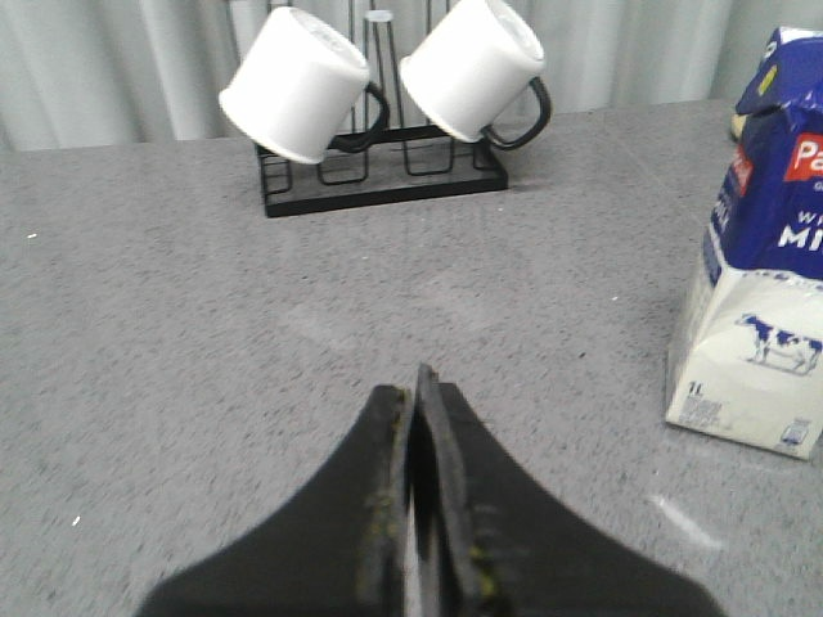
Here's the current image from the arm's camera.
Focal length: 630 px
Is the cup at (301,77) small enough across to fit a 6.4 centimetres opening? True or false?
false
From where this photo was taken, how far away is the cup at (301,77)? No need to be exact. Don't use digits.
forty-six centimetres
